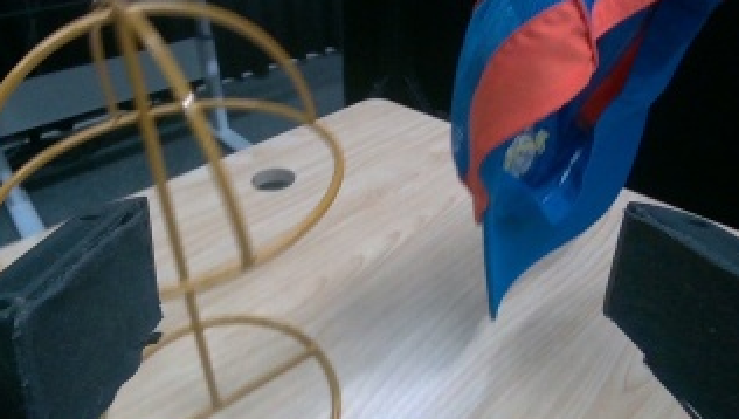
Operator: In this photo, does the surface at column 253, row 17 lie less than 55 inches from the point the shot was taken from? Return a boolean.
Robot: false
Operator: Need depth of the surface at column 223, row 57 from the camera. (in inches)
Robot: 91.7 inches
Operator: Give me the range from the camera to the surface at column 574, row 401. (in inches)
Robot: 13.4 inches
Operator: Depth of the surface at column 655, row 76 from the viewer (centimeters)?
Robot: 29.1 centimeters
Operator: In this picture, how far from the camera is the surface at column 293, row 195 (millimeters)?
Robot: 542 millimeters
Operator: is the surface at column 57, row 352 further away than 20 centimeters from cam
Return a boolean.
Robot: false
